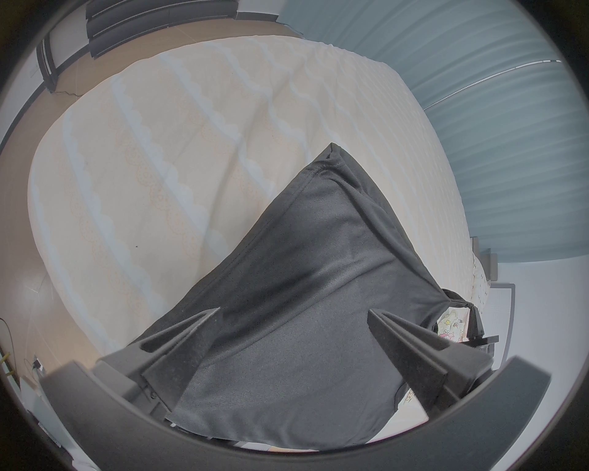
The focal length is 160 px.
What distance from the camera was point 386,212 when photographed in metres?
0.234

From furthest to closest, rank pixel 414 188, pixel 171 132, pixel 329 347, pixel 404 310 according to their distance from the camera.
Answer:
1. pixel 414 188
2. pixel 404 310
3. pixel 329 347
4. pixel 171 132

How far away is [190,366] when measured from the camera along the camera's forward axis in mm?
52

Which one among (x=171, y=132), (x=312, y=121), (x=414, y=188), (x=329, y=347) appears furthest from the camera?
(x=414, y=188)

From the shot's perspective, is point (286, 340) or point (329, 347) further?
point (329, 347)

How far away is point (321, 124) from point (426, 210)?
14.50 inches

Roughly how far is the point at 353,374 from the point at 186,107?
1.368 ft

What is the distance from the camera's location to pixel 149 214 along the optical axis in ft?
0.358

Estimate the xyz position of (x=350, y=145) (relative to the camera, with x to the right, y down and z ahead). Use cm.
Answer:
(9.1, -14.5, 23.0)

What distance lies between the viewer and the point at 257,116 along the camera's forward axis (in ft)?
0.526

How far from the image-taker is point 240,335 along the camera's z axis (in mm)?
124

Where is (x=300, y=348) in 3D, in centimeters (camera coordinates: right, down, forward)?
(0.8, 12.4, 15.3)

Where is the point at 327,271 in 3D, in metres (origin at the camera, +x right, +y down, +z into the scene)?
(0.037, 0.040, 0.171)

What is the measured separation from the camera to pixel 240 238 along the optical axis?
0.456ft

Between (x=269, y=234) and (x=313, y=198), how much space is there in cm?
6.2

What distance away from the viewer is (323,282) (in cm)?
16.7

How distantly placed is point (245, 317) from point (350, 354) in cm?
16.6

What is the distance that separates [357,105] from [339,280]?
1.155ft

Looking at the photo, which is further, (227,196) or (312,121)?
(312,121)

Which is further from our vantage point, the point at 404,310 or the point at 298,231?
the point at 404,310

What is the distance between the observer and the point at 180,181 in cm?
12.2

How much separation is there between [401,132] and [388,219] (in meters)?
0.337

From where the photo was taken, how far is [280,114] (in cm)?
17.5
